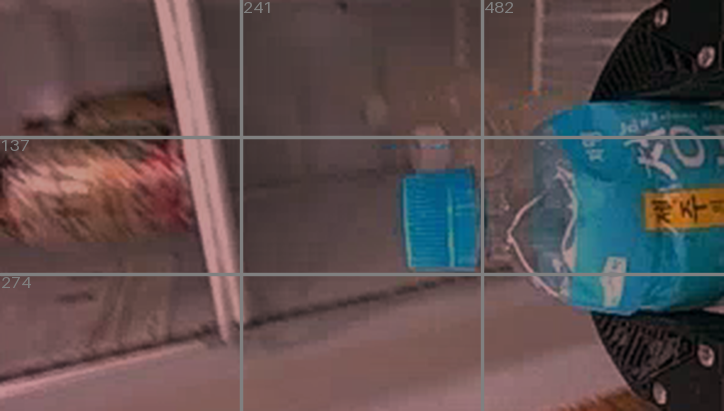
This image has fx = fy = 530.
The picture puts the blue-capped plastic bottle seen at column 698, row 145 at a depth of 129 millimetres.
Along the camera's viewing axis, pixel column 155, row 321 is 339 millimetres out.
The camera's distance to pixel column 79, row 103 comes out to 428 millimetres.
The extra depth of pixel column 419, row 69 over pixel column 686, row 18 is 499 millimetres.
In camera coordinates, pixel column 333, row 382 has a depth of 263 millimetres.
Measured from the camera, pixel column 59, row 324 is 347 millimetres away.
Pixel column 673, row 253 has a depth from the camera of 130 millimetres.
